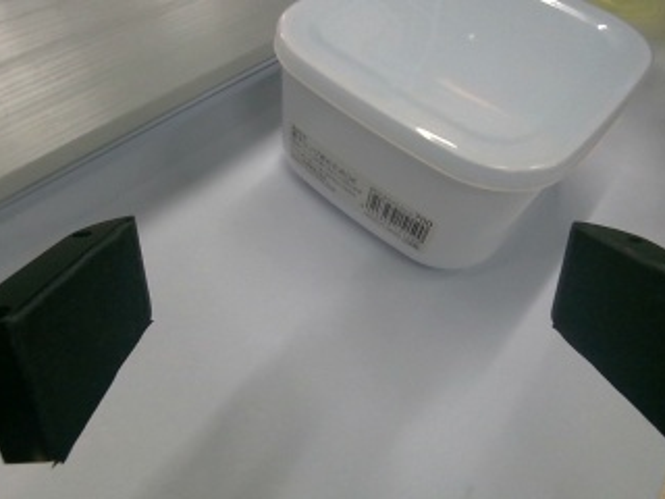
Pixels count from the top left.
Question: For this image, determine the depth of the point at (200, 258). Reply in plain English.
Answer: About 17.5 centimeters.

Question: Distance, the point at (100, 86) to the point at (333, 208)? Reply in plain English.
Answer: About 12.1 centimeters.

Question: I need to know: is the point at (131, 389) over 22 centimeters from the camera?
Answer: No.

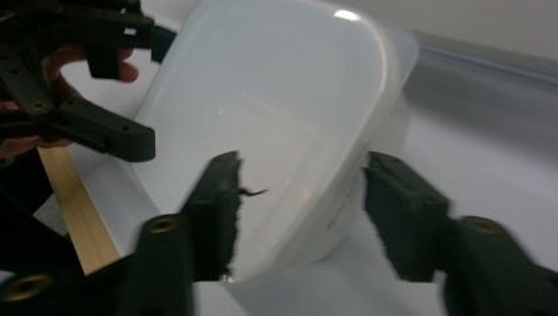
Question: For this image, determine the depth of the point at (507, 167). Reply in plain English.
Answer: About 14.0 centimeters.

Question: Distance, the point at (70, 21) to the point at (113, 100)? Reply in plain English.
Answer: About 16.1 centimeters.

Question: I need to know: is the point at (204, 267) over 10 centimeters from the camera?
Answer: No.

